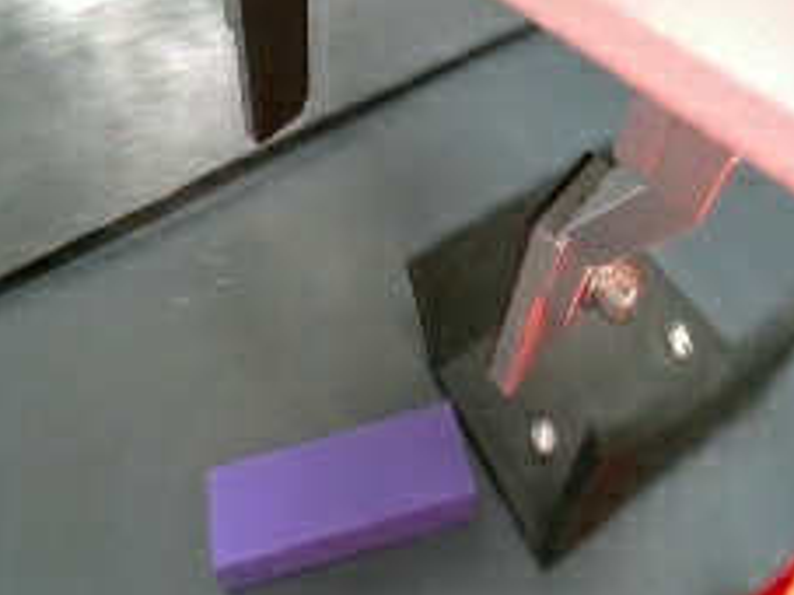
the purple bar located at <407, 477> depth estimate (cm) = 21.0
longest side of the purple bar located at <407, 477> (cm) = 9.9
